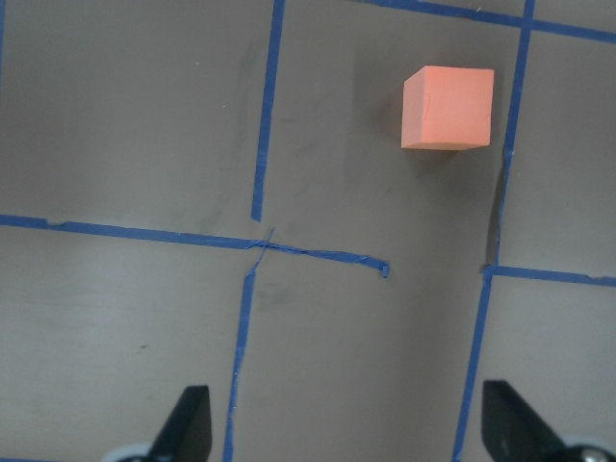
Query: How far is the cube at (448, 100) beyond where the jaws currently end, along the gripper axis?
Options: 8.8 in | 13.0 in
Result: 8.8 in
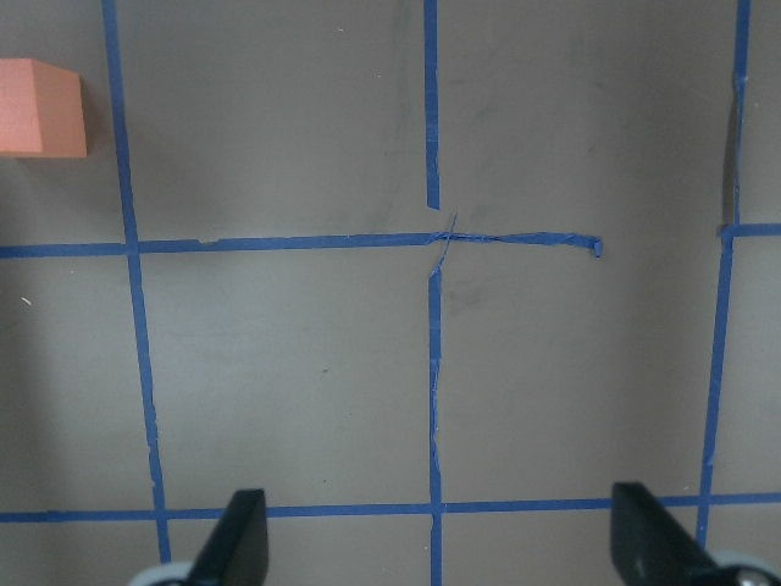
Query: How far is the cube at (42, 116) beyond where the jaws currently end, along the gripper axis?
Options: 6.4 in | 9.7 in
Result: 9.7 in
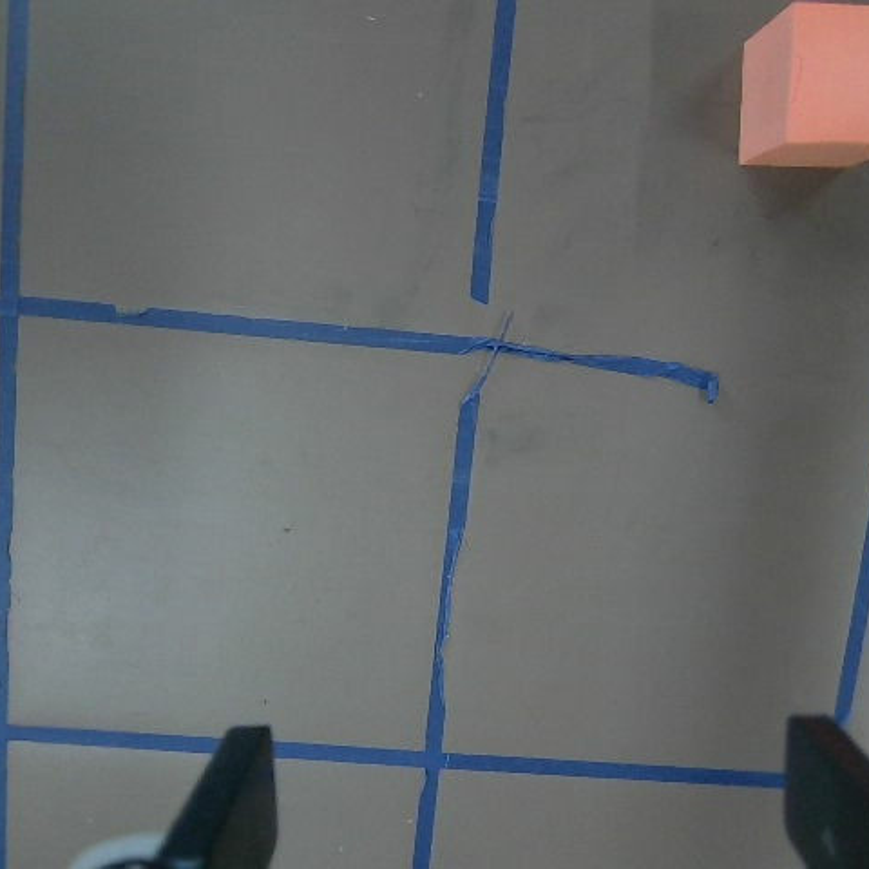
Query: How far is the cube at (830, 67) beyond where the jaws currently end, along the gripper axis?
Options: 9.7 in | 17.0 in
Result: 9.7 in
